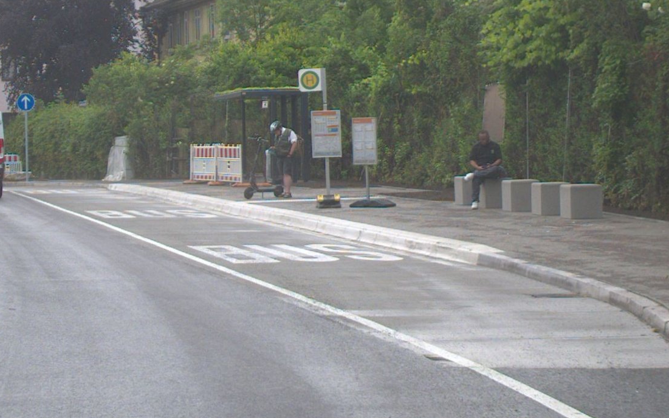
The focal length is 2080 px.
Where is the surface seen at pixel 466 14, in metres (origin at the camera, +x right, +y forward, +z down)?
(2.88, 45.41, -4.21)

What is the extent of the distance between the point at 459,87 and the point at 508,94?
18.9 feet

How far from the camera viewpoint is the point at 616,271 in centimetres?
2102

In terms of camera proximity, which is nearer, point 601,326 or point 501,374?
point 501,374

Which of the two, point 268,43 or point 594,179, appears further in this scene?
point 268,43

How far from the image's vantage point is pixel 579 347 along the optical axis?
14.8 meters

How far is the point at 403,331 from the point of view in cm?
1603

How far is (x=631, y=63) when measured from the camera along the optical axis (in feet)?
111

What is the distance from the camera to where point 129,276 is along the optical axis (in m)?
22.1

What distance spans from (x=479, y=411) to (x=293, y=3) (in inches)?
2260

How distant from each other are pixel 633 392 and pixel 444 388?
1134mm

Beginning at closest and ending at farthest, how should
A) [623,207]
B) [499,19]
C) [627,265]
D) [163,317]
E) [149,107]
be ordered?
[163,317], [627,265], [623,207], [499,19], [149,107]

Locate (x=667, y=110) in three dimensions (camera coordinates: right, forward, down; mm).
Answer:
(5135, 32378, -1509)

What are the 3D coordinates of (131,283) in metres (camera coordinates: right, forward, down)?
(-2.07, 21.14, 0.75)

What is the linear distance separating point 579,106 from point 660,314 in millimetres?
21013

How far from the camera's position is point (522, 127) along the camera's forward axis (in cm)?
4112

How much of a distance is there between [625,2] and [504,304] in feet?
51.2

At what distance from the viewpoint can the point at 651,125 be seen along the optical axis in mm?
34175

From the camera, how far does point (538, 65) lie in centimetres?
3885

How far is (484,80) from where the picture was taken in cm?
4439

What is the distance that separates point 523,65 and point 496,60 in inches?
122

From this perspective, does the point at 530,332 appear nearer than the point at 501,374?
No

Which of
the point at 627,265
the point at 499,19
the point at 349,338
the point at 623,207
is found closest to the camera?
the point at 349,338
